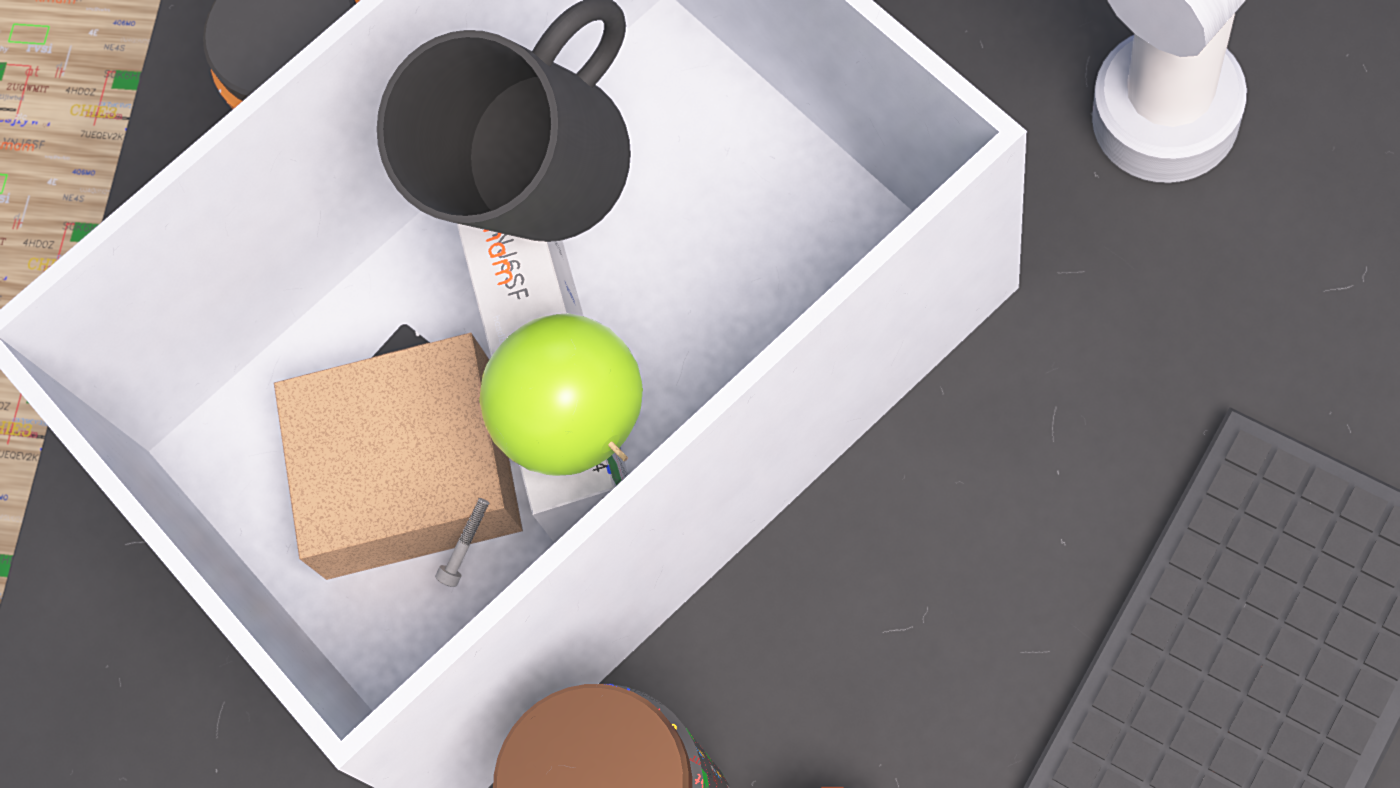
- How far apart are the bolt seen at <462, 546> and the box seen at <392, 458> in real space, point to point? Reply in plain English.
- 5.7 centimeters or so.
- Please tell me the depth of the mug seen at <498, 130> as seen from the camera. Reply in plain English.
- Depth: 91.1 centimeters.
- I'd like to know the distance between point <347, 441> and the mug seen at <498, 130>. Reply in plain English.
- Straight line: 16.7 centimeters.
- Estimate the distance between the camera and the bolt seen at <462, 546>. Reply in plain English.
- Approximately 91.6 centimeters.
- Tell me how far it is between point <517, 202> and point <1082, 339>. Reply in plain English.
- Straight line: 31.0 centimeters.
